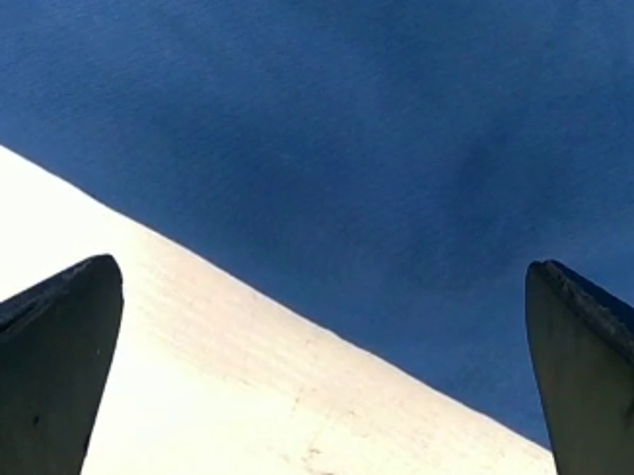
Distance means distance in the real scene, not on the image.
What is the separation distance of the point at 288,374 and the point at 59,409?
12.2 centimetres

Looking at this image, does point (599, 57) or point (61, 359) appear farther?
point (599, 57)

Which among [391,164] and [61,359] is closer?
[61,359]

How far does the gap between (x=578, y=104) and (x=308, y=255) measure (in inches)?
3.31

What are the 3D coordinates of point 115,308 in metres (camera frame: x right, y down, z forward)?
(-0.039, 0.014, 0.152)

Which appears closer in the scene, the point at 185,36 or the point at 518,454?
the point at 185,36

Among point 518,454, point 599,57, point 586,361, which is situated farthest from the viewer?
point 518,454

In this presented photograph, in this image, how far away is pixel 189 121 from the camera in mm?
203

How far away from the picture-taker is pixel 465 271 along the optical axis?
21.6 centimetres

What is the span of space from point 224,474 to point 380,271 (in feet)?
0.302

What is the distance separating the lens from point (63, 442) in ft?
0.408

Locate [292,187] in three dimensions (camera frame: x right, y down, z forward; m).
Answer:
(-0.006, -0.014, 0.209)

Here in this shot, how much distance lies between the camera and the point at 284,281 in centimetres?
22.2

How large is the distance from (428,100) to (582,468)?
0.351 feet

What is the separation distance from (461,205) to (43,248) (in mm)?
121

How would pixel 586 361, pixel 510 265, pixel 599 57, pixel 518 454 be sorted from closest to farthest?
1. pixel 586 361
2. pixel 599 57
3. pixel 510 265
4. pixel 518 454

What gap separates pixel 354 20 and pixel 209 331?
10.3 centimetres

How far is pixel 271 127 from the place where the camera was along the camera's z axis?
0.202 m

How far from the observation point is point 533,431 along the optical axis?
0.238 metres

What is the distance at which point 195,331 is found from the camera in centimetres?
23.5

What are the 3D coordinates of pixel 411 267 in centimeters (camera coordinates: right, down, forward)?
(2.7, 0.8, 21.7)

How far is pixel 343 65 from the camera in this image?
7.60 inches

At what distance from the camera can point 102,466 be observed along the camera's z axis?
261 millimetres
